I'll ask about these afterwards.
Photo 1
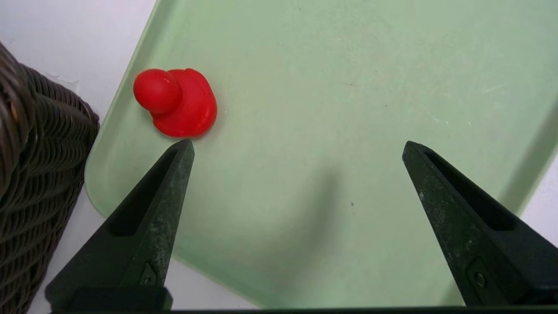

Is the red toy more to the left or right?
left
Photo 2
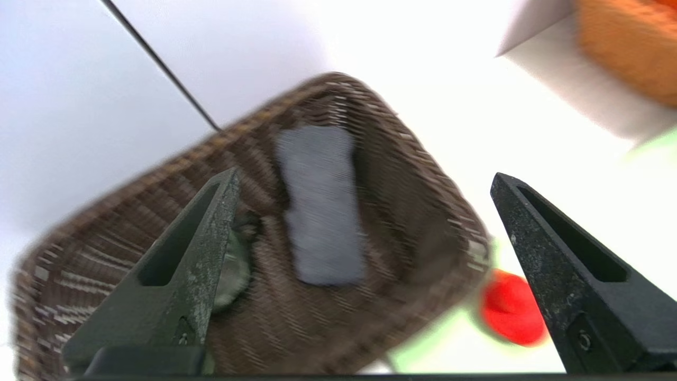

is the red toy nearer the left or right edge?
right
